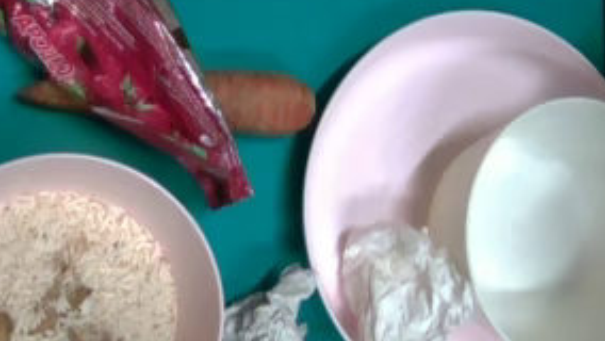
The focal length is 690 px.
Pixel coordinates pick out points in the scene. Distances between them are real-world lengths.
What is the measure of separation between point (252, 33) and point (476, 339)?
0.183 metres

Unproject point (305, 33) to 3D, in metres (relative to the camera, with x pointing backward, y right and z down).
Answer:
(-0.336, 0.000, -0.064)

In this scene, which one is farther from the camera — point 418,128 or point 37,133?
point 418,128

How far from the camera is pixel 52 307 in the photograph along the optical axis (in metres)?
0.252

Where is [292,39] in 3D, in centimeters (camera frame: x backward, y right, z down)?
(-33.3, -0.6, -6.1)

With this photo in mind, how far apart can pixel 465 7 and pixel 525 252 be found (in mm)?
125

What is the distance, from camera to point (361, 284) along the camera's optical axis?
0.308m

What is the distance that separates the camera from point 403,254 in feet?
1.006

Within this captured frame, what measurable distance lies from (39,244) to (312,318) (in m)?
0.131

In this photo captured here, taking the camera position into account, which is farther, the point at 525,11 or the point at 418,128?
the point at 525,11

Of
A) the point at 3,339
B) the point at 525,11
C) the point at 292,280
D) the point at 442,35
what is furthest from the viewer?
the point at 525,11

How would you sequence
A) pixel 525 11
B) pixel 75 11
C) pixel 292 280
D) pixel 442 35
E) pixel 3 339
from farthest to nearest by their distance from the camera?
pixel 525 11 → pixel 442 35 → pixel 292 280 → pixel 75 11 → pixel 3 339

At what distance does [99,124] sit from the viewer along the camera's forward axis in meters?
0.292

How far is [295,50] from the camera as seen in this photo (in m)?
0.333

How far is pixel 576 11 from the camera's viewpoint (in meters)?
0.399

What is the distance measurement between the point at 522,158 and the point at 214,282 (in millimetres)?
173

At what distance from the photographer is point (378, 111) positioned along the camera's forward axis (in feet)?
1.099

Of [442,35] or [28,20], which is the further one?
[442,35]

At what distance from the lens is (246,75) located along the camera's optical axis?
0.298 m

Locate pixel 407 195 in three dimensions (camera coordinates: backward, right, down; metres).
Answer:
(-0.345, 0.048, 0.012)

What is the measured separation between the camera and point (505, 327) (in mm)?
332

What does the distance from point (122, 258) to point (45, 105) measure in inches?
2.83

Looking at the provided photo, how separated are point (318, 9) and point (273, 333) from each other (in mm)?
154
